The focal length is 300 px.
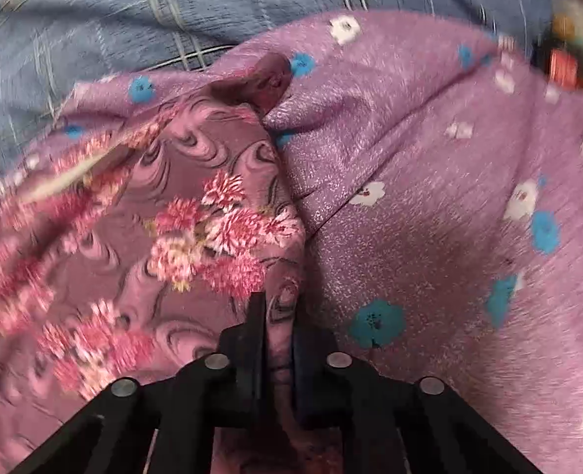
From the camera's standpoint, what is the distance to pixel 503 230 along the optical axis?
0.130 m

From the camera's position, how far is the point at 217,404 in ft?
0.221

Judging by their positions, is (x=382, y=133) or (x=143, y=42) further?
(x=143, y=42)

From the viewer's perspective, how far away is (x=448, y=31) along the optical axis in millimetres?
189

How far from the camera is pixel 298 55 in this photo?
196 mm

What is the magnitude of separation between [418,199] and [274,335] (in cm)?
11.4

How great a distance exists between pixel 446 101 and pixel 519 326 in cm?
16.1

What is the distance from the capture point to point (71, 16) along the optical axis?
179mm

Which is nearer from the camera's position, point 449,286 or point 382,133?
point 449,286

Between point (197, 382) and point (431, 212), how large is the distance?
0.141 meters

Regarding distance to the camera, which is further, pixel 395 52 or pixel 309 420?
pixel 395 52

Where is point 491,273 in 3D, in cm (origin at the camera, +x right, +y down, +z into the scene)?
(9.6, 1.9, 12.2)

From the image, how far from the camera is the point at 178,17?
0.660 ft

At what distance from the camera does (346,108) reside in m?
0.173

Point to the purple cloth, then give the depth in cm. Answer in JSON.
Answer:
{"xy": [488, 206], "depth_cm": 14.2}

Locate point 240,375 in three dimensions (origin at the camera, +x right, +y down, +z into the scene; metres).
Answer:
(-0.013, 0.038, 0.076)

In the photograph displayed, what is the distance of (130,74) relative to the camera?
0.696 feet

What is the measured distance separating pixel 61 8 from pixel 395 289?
1.240ft
